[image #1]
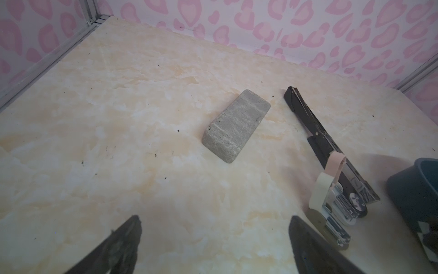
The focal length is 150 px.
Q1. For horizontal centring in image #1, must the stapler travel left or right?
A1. Left.

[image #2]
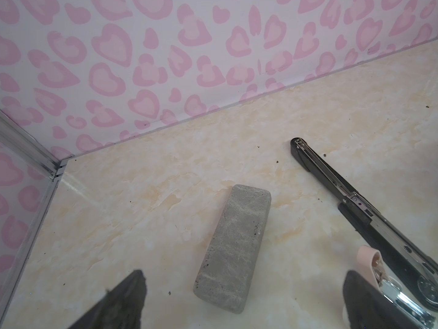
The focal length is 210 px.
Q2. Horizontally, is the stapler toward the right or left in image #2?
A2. Right.

